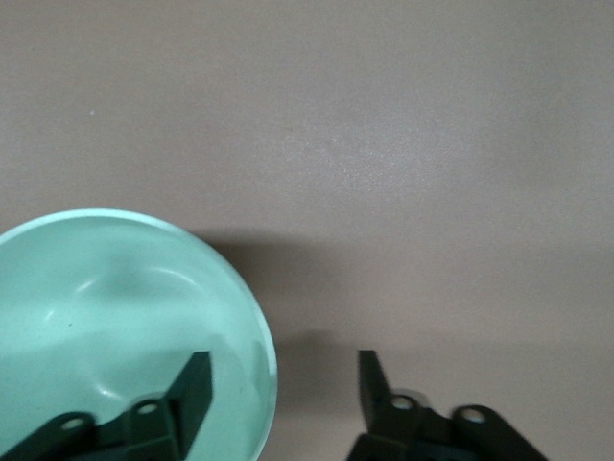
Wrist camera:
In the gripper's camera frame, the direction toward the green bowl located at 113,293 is up.
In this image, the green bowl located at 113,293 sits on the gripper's left.
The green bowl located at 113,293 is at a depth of 18.4 centimeters.
